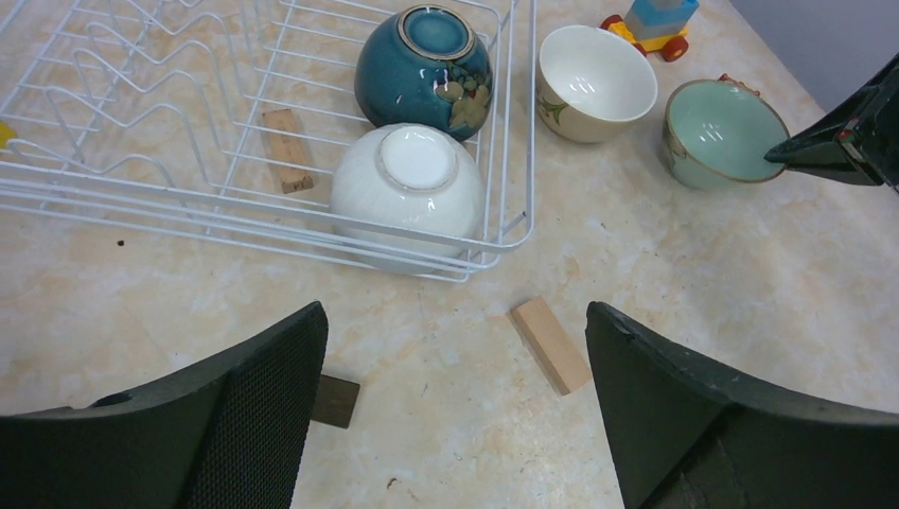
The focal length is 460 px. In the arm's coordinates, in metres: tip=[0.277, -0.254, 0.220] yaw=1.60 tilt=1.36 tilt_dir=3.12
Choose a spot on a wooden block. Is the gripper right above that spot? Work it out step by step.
Wooden block: at (538, 323)
Going straight down, the gripper lands at: (402, 411)
Error right in the picture: about 0.101 m
Error up in the picture: about 0.066 m
Picture right, in the arm's axes = (cos(yaw), sin(yaw)) = (cos(1.60), sin(1.60)) = (-0.029, 1.000)
Picture up, in the arm's axes = (-sin(yaw), cos(yaw)) = (-1.000, -0.029)
Move = error right * picture right + error up * picture up = 0.101 * (-0.029, 1.000) + 0.066 * (-1.000, -0.029) = (-0.069, 0.099) m
Goal = tip + move = (0.277, -0.254) + (-0.069, 0.099) = (0.208, -0.155) m
Length of the move = sqrt((-0.069)^2 + 0.099^2) = 0.121 m
Lined up (within 0.02 m)? 0.121 >= 0.02, so no
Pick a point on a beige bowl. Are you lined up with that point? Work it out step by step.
Beige bowl: at (597, 87)
Going straight down, the gripper lands at: (402, 411)
Error right in the picture: about 0.179 m
Error up in the picture: about 0.316 m
Picture right, in the arm's axes = (cos(yaw), sin(yaw)) = (cos(1.60), sin(1.60)) = (-0.029, 1.000)
Picture up, in the arm's axes = (-sin(yaw), cos(yaw)) = (-1.000, -0.029)
Move = error right * picture right + error up * picture up = 0.179 * (-0.029, 1.000) + 0.316 * (-1.000, -0.029) = (-0.321, 0.170) m
Goal = tip + move = (0.277, -0.254) + (-0.321, 0.170) = (-0.044, -0.084) m
Length of the move = sqrt((-0.321)^2 + 0.170^2) = 0.363 m
Lined up (within 0.02 m)? 0.363 >= 0.02, so no
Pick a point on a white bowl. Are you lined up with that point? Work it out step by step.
White bowl: at (407, 185)
Going straight down, the gripper lands at: (402, 411)
Error right in the picture: about -0.011 m
Error up in the picture: about 0.125 m
Picture right, in the arm's axes = (cos(yaw), sin(yaw)) = (cos(1.60), sin(1.60)) = (-0.029, 1.000)
Picture up, in the arm's axes = (-sin(yaw), cos(yaw)) = (-1.000, -0.029)
Move = error right * picture right + error up * picture up = -0.011 * (-0.029, 1.000) + 0.125 * (-1.000, -0.029) = (-0.125, -0.015) m
Goal = tip + move = (0.277, -0.254) + (-0.125, -0.015) = (0.152, -0.269) m
Length of the move = sqrt((-0.125)^2 + (-0.015)^2) = 0.126 m
Lined up (within 0.02 m)? 0.126 >= 0.02, so no
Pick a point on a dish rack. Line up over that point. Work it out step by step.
Dish rack: at (151, 84)
Going straight down, the gripper lands at: (402, 411)
Error right in the picture: about -0.236 m
Error up in the picture: about 0.265 m
Picture right, in the arm's axes = (cos(yaw), sin(yaw)) = (cos(1.60), sin(1.60)) = (-0.029, 1.000)
Picture up, in the arm's axes = (-sin(yaw), cos(yaw)) = (-1.000, -0.029)
Move = error right * picture right + error up * picture up = -0.236 * (-0.029, 1.000) + 0.265 * (-1.000, -0.029) = (-0.258, -0.244) m
Goal = tip + move = (0.277, -0.254) + (-0.258, -0.244) = (0.019, -0.498) m
Length of the move = sqrt((-0.258)^2 + (-0.244)^2) = 0.355 m
Lined up before moving (within 0.02 m)? 0.355 >= 0.02, so no
